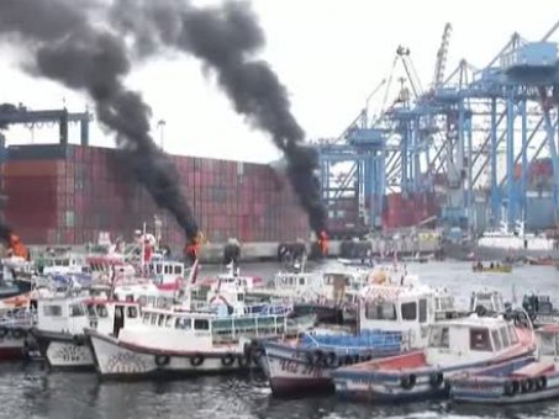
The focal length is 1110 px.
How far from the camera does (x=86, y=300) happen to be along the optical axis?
3806 centimetres

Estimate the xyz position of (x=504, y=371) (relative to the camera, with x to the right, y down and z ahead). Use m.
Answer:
(6.00, 4.34, 29.59)

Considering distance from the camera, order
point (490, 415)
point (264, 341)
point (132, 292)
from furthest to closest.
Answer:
point (132, 292)
point (264, 341)
point (490, 415)

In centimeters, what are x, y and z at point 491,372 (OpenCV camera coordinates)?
(563, 434, 2943)

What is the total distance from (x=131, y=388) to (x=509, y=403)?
11.2 metres

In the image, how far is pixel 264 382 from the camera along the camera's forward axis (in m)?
33.9

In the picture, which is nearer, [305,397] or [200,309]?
[305,397]

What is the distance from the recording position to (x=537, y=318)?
4119 cm

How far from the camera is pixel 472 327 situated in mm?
30459

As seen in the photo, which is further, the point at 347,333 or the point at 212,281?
the point at 212,281

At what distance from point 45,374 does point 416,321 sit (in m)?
12.2

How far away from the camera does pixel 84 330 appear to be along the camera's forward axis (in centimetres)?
3479

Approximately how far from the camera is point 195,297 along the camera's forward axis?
43.5m

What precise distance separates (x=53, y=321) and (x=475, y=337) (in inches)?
595

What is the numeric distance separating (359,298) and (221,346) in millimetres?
4615

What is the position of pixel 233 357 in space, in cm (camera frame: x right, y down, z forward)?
(-142, 464, 3488)

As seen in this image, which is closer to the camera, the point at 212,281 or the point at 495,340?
the point at 495,340

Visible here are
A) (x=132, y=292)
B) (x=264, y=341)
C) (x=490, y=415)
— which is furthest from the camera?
(x=132, y=292)

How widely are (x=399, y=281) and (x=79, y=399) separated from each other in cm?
1184

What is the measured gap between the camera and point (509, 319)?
3912 centimetres

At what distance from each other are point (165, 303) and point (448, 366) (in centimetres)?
1290

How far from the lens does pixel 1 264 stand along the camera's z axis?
205 ft

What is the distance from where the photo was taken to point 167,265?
4688 cm
